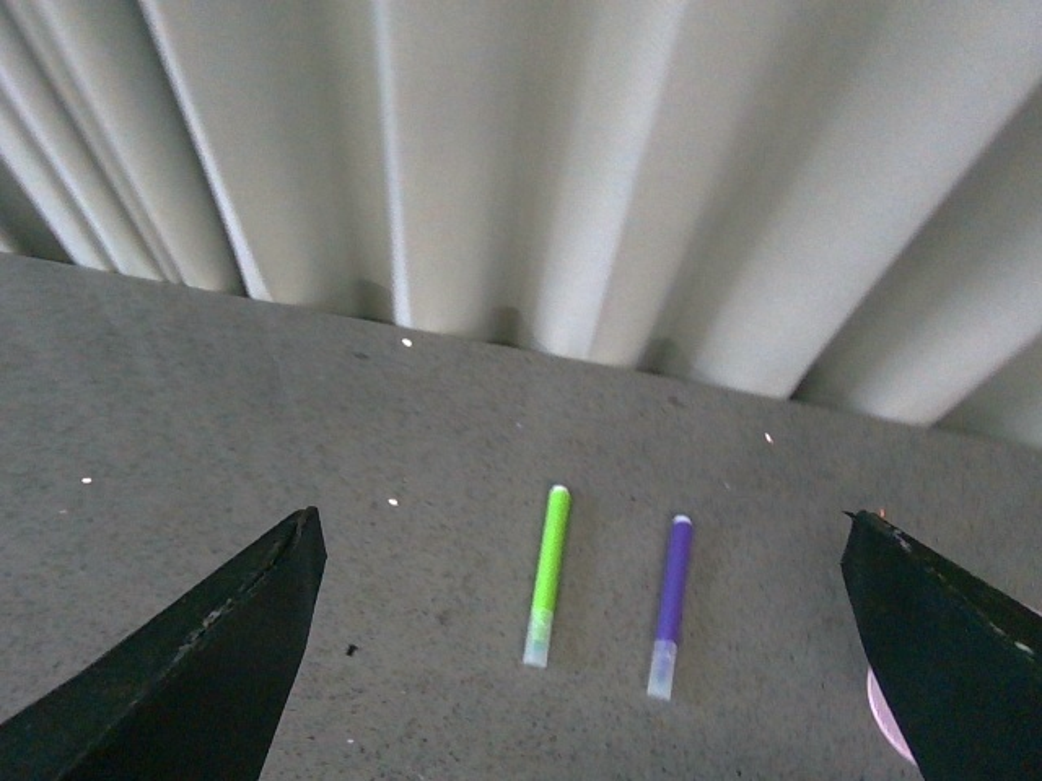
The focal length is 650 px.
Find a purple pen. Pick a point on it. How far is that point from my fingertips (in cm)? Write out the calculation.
Where the fingertips would meet: at (577, 536), depth ≈ 10.2 cm
Purple pen: at (671, 606), depth ≈ 46.5 cm
Ahead = object depth - fingertip depth = 46.5 - 10.2 = 36.3 cm
Right of the fingertips ≈ 10.0 cm
Down from the fingertips ≈ 12.7 cm
Total distance = √(ahead² + right² + down²) = √(36.3² + 10.0² + 12.7²) = 39.7 cm
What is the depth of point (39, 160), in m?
0.499
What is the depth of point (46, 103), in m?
0.440
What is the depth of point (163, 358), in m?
0.553
